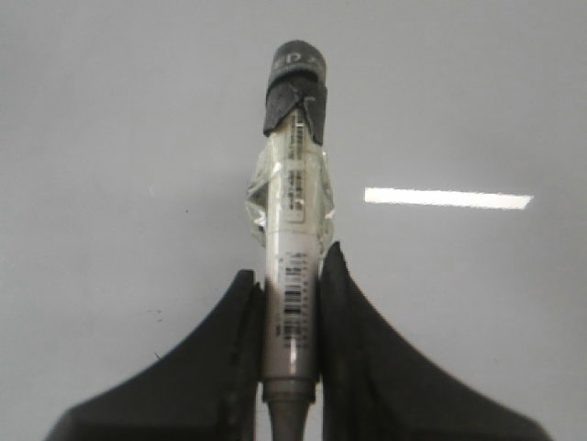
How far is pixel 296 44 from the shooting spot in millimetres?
129

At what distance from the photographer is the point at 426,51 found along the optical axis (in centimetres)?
21.7

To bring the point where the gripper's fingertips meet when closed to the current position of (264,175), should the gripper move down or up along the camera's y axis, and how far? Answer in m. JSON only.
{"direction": "up", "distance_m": 0.040}

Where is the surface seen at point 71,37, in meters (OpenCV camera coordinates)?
(-0.115, -0.085, 0.235)

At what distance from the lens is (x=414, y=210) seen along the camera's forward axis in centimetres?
21.6

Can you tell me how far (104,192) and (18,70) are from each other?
7.9 centimetres

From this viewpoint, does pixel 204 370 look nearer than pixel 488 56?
Yes

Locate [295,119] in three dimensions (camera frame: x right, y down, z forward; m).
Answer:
(0.000, -0.022, 0.121)

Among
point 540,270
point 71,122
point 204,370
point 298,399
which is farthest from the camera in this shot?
point 71,122

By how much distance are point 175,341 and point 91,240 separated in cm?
6.6

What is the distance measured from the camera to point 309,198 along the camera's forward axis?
0.12 metres

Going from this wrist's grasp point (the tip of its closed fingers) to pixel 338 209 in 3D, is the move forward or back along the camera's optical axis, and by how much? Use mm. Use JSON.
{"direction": "forward", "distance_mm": 102}

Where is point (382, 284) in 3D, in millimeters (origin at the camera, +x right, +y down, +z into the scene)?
(42, 39, 216)

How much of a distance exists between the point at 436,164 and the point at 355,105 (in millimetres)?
48

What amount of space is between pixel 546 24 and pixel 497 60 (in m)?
0.03

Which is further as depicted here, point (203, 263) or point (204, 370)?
point (203, 263)

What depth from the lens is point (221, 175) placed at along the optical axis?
22.5 centimetres

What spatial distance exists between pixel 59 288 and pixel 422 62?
21.1 centimetres

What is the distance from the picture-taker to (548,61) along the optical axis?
212 millimetres

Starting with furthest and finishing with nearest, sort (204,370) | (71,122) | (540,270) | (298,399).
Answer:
1. (71,122)
2. (540,270)
3. (298,399)
4. (204,370)

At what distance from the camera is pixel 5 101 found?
237 mm

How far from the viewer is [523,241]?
21.1cm

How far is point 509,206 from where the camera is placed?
21.2cm

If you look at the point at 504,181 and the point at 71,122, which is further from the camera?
the point at 71,122

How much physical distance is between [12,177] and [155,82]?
0.09 m

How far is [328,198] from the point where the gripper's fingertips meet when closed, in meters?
0.04

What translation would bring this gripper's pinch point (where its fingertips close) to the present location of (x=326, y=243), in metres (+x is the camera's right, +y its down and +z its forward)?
(0.009, -0.022, 0.007)
